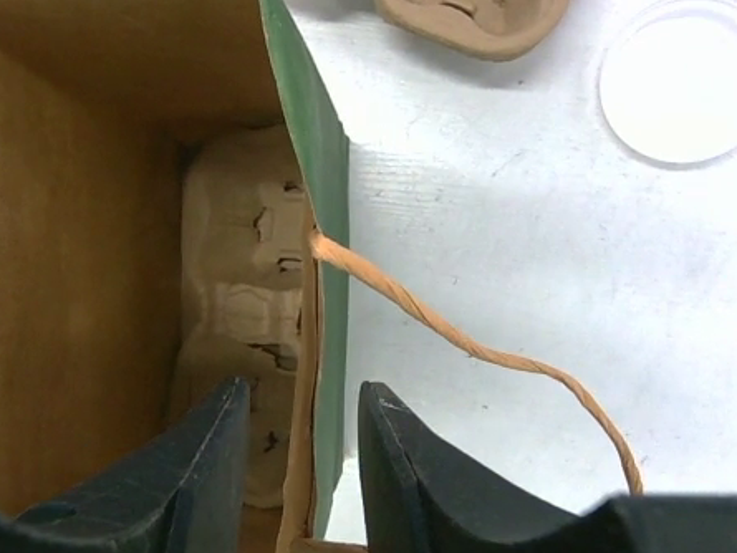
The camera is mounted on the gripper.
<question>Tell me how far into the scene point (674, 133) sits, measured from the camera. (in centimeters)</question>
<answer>39.7cm</answer>
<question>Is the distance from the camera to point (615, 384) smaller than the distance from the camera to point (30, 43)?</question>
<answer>no</answer>
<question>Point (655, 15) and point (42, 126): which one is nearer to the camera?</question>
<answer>point (42, 126)</answer>
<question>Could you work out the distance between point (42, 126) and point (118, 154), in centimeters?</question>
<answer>6.5cm</answer>
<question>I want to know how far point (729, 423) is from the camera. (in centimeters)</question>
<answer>40.6cm</answer>
